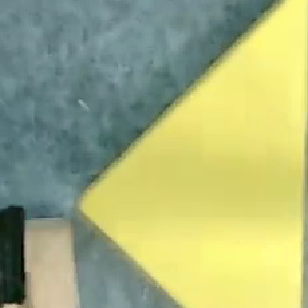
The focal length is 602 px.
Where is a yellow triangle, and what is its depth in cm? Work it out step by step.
Pixel: (226, 180)
Endpoints: (86, 191), (306, 197)
Apparent span = sqrt((306 - 86)^2 + (197 - 191)^2) = 220 px
Physical span ≈ 5.1 cm
Distance = focal length * physical span / apparent span = 602 * 5.1 / 220 = 14.0 cm
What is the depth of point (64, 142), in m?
0.15
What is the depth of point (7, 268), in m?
0.11
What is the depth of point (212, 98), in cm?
13.8
